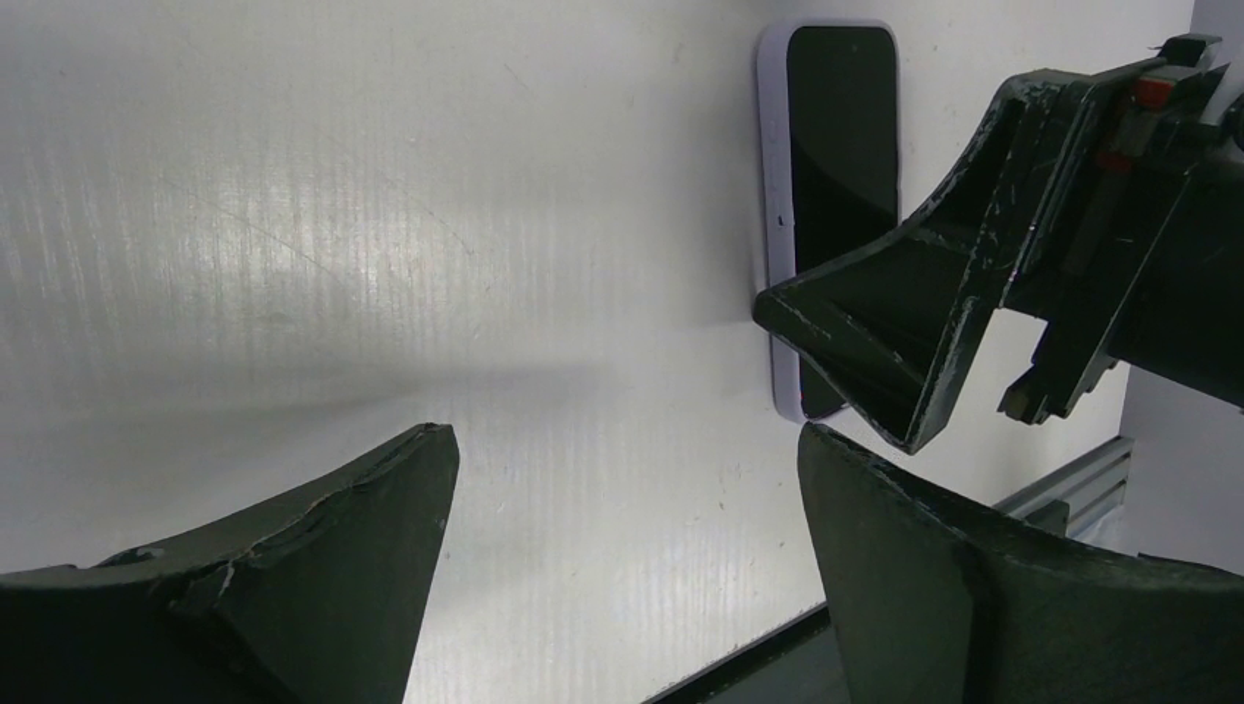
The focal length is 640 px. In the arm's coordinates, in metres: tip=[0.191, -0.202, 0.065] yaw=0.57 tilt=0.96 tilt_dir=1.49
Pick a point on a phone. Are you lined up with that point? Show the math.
Phone: at (826, 62)
Going straight down, the gripper lands at: (529, 404)
Error right in the picture ≈ 0.112 m
Error up in the picture ≈ 0.109 m
Picture right, in the arm's axes = (cos(yaw), sin(yaw)) = (cos(0.57), sin(0.57)) = (0.842, 0.540)
Picture up, in the arm's axes = (-sin(yaw), cos(yaw)) = (-0.540, 0.842)
Move = error right × picture right + error up × picture up = 0.112 × (0.842, 0.540) + 0.109 × (-0.540, 0.842) = (0.035, 0.152) m
New position = tip + move = (0.191, -0.202) + (0.035, 0.152) = (0.226, -0.050) m
Length of the move = √(0.035² + 0.152²) = 0.156 m
Lined up (within 0.02 m)? 0.156 ≥ 0.02, so no
